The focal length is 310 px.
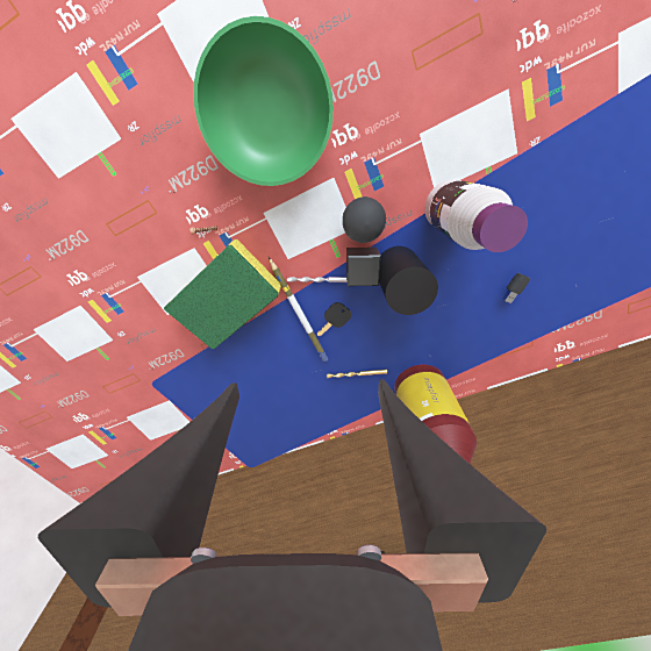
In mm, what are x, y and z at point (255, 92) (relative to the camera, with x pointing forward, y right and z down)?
(250, -57, -187)

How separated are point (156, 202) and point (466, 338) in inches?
14.17

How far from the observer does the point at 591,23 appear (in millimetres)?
233

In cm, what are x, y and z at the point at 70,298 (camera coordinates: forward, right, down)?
(34.4, -28.1, -3.0)

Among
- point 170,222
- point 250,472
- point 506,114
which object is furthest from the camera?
point 250,472

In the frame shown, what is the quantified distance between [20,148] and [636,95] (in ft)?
1.713

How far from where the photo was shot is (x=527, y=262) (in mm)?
322

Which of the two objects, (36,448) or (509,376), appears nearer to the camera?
(509,376)

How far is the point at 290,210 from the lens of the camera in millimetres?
299

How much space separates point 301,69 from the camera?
23.7cm

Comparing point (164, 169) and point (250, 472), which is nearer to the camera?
point (164, 169)

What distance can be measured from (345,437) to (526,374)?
4.105 ft

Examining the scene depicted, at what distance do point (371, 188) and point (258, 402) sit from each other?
295mm

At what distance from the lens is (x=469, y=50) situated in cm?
24.1

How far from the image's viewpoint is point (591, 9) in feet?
0.753

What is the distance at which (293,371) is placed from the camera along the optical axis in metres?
0.392

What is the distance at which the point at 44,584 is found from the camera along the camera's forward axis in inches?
17.82

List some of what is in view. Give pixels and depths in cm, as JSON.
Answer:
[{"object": "cylinder", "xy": [406, 281], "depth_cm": 26.4}, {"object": "ball", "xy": [364, 220], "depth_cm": 26.5}, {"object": "sponge", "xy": [224, 295], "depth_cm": 31.2}, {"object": "pen", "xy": [298, 309], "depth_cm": 34.2}, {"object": "cube", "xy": [363, 266], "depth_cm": 29.3}, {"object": "bottle", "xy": [476, 215], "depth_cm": 21.4}]
